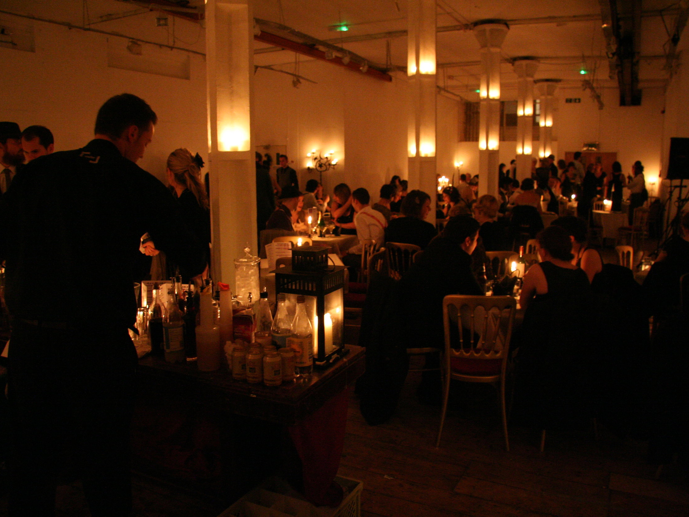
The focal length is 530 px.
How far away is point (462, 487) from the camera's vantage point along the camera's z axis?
2.73 metres

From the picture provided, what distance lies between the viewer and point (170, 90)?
860cm

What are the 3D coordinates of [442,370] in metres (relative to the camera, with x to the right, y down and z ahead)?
(0.65, 0.75, 3.50)

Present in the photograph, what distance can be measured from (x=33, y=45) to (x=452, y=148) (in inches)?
640

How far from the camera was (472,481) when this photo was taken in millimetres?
2783

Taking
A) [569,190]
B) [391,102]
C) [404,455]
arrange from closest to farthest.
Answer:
[404,455] < [569,190] < [391,102]

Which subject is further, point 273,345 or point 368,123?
point 368,123

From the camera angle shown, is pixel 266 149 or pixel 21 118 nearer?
pixel 21 118

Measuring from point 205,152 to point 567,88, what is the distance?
13924 mm

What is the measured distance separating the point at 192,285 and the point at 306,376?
790 millimetres

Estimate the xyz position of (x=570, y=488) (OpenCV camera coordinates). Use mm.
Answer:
(1162, 1183, 2715)

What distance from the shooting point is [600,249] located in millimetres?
10071

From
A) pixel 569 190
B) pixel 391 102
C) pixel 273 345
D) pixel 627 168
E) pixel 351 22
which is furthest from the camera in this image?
pixel 627 168

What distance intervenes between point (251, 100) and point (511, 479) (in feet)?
9.38

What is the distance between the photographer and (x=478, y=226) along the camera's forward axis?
143 inches

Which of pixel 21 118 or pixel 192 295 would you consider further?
pixel 21 118

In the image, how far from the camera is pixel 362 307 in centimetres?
436

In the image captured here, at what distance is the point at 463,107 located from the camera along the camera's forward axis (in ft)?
69.8

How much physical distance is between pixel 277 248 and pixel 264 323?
4.60 feet

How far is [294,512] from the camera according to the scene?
6.95 ft

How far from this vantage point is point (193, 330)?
219 centimetres

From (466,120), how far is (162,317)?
20.8 m

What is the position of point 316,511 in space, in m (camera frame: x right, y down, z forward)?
(-0.11, 1.00, 2.09)
